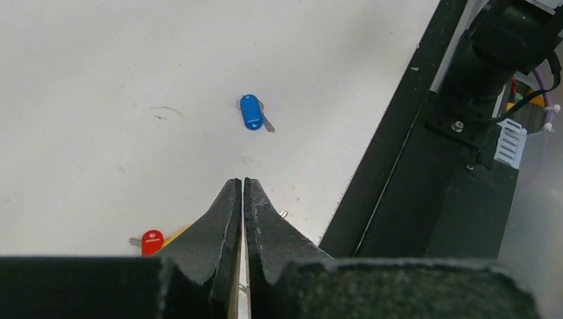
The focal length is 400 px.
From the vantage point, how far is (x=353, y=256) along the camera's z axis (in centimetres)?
42.5

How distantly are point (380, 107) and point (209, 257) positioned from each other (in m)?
0.465

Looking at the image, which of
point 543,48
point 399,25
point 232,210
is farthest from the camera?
point 399,25

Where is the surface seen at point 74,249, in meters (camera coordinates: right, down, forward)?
(-0.206, 0.090, 0.389)

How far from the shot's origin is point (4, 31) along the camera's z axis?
1.659ft

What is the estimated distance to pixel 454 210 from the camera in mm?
458

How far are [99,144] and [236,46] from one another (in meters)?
0.219

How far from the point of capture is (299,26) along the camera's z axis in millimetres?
565

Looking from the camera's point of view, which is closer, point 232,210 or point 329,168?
point 232,210

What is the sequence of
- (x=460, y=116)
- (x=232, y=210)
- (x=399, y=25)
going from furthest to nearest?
(x=399, y=25), (x=460, y=116), (x=232, y=210)

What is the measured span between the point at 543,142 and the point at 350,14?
0.300 metres

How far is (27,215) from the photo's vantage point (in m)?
0.399

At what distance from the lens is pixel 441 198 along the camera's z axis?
0.463m

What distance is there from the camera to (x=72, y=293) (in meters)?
0.031

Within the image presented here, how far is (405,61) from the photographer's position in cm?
55.5

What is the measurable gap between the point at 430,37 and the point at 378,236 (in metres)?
0.315

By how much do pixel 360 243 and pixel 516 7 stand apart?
0.270m

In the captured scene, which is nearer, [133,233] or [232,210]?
[232,210]

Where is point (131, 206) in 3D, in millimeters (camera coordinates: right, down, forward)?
(-159, 49, 417)

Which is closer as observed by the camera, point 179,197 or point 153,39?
point 179,197

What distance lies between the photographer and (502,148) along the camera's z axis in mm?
502

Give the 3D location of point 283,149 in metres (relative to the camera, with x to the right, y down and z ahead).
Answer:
(0.001, -0.012, 0.470)
